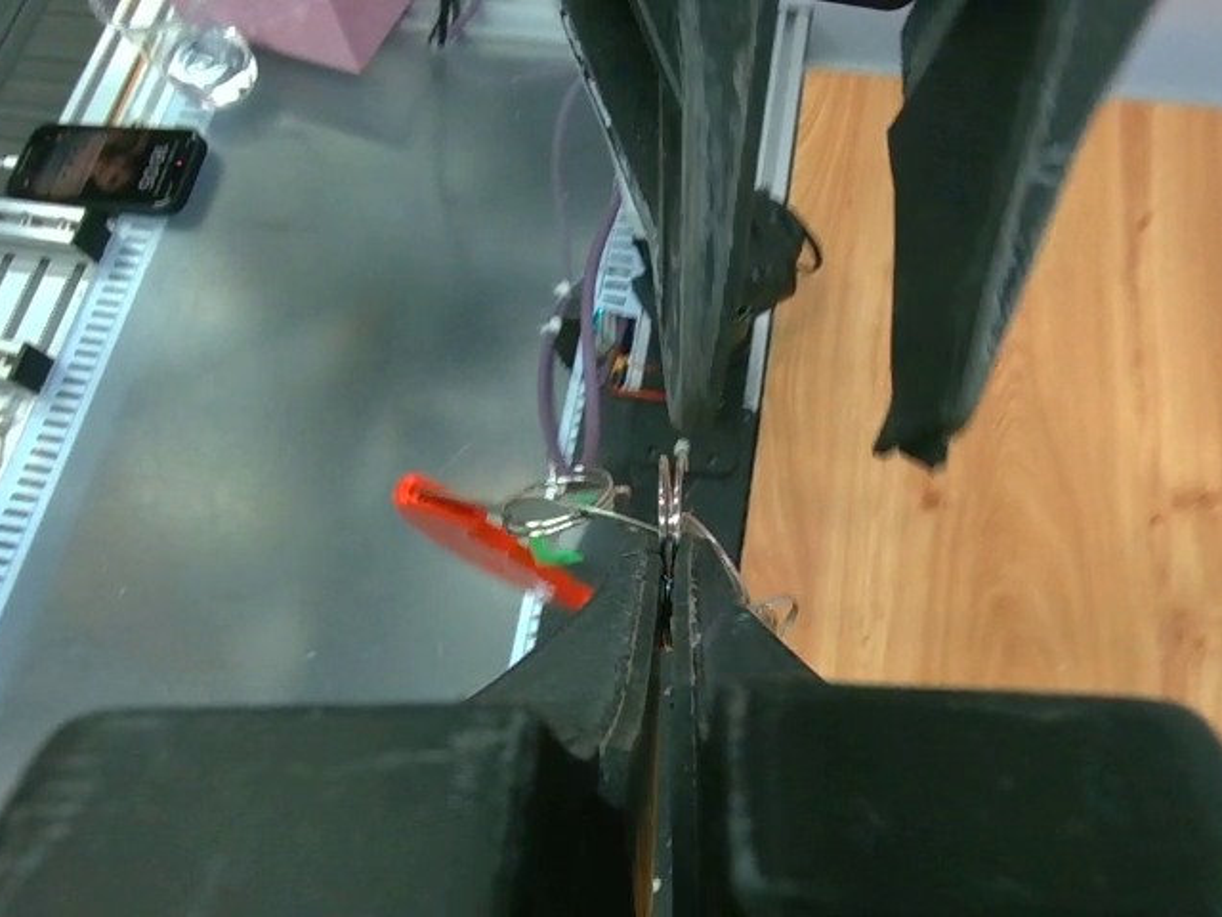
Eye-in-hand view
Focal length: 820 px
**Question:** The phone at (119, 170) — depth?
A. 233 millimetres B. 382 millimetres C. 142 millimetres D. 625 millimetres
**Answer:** D. 625 millimetres

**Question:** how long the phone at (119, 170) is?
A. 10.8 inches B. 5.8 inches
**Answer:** B. 5.8 inches

